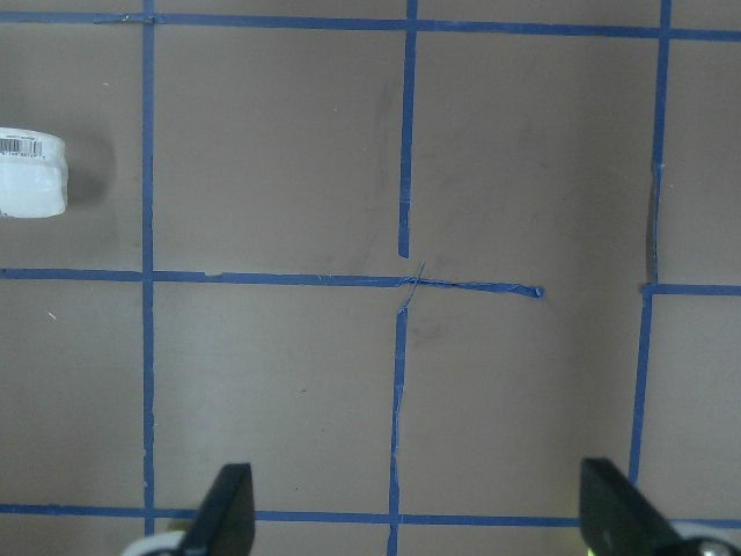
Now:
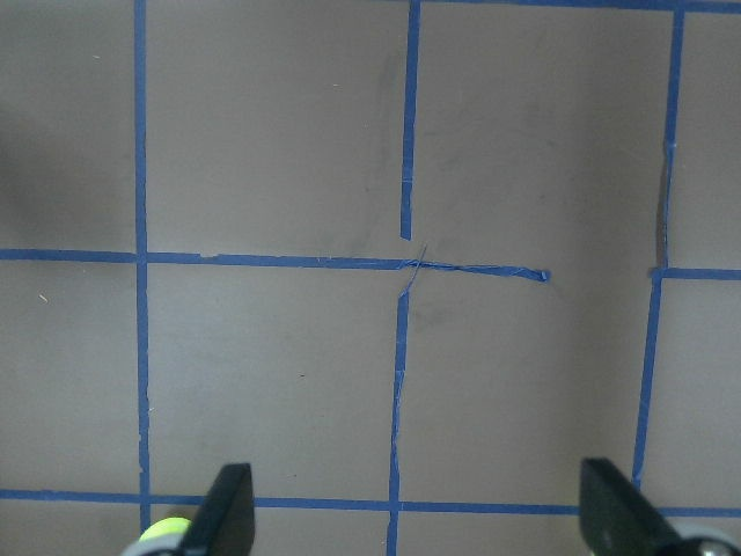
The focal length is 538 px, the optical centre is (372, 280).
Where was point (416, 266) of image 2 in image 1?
[414, 284]
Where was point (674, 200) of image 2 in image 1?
[663, 219]
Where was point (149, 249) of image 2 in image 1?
[156, 268]
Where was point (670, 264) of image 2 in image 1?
[660, 280]
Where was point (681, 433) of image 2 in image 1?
[674, 446]
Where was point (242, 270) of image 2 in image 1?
[245, 288]
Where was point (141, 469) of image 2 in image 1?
[146, 483]
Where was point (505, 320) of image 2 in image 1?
[501, 335]
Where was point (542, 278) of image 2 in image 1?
[536, 294]
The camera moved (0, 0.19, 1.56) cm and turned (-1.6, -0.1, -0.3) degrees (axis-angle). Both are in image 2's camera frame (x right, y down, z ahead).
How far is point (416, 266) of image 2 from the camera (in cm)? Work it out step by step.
Same point in image 1: (414, 284)
Lens distortion: small
Corrected for the turn = (414, 284) rotated by (1.6, 0.1, 0.3) degrees = (415, 269)
Parallax in y = 269 - 266 = 3 px, too small to triangulate
Estimated depth ≈ 49.5 cm
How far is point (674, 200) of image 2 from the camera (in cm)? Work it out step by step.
Same point in image 1: (663, 219)
Lens distortion: small
Corrected for the turn = (663, 219) rotated by (1.6, 0.1, 0.3) degrees = (666, 205)
Parallax in x = 666 - 674 = -8 px, too small to triangulate
Estimated depth ≈ 49.0 cm
